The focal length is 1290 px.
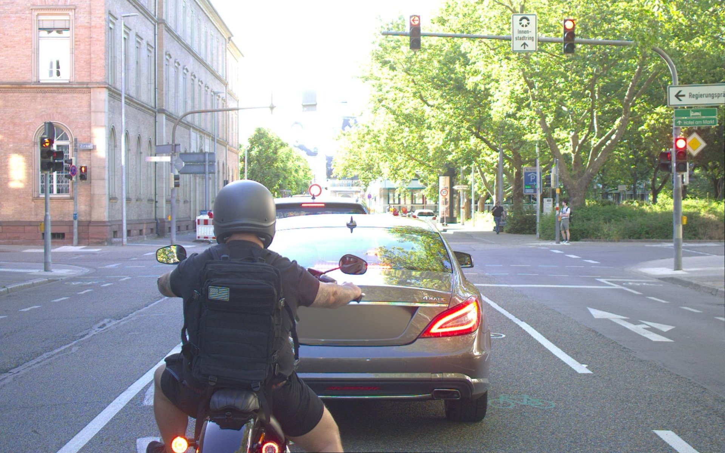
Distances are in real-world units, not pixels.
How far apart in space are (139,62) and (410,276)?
1858 inches

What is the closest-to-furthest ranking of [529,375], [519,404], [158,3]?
[519,404]
[529,375]
[158,3]

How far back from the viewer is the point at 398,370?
7817 millimetres

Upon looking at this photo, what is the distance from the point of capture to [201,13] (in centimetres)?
7102

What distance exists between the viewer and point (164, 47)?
5975cm

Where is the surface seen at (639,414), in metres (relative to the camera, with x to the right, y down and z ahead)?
(2.08, 1.42, 9.60)

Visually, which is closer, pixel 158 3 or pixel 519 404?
pixel 519 404

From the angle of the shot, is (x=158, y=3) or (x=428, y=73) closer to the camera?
(x=158, y=3)

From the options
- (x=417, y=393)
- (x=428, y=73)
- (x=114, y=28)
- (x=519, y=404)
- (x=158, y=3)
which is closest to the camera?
(x=417, y=393)

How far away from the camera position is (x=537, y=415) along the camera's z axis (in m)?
9.41

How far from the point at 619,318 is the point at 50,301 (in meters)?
9.28

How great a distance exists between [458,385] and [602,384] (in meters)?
3.60

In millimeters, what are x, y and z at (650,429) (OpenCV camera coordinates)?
(2012, 1425, 8956)

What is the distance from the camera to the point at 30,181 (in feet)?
159

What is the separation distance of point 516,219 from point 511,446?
65910 mm

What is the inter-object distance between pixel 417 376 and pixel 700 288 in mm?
18590

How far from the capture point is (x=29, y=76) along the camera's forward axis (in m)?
48.3

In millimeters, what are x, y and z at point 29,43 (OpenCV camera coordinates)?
(-12343, -6632, 48309)

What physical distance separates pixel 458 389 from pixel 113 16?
139ft

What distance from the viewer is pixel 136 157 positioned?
48.7 m

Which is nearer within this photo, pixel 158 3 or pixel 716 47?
pixel 716 47

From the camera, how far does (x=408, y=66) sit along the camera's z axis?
73.9m

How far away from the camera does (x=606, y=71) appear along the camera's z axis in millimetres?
58730
